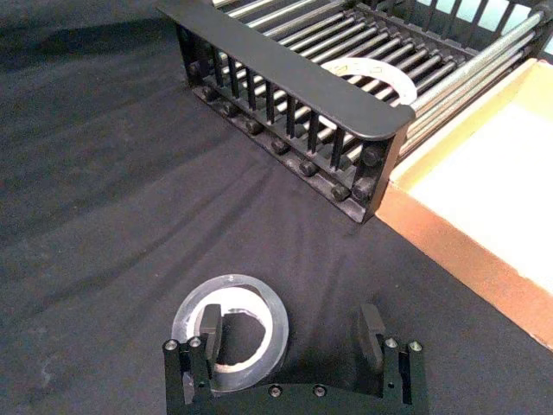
Which of the surface at (379, 14) and the surface at (240, 146) is at the greater distance from the camera? The surface at (379, 14).
Which of the surface at (304, 73) and the surface at (523, 247) is the camera farther from? The surface at (523, 247).
quick q: the surface at (384, 353) farther from cam than the surface at (306, 252)? Yes or no? No.
Estimate the camera's range to the surface at (155, 373). A rough figure will do. 18 cm.
Measure the surface at (155, 373) to the surface at (240, 146), straight line. A rough figure will do. 18 cm.
need distance the surface at (306, 252) to the surface at (523, 247)
A rough figure will do. 14 cm.
